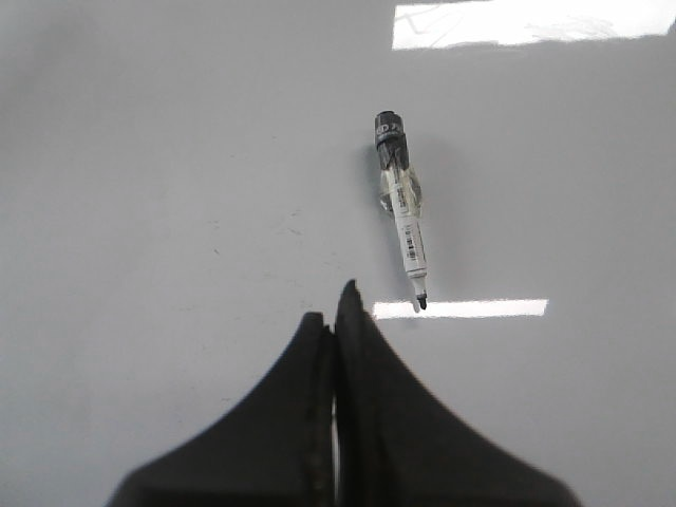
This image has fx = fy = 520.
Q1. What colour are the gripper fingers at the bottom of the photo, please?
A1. Black

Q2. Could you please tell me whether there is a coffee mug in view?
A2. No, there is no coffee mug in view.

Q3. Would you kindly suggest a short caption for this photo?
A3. Uncapped marker on a shiny pale surface

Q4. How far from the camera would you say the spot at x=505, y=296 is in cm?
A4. 35.8 centimeters

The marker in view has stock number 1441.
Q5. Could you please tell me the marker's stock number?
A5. 1441

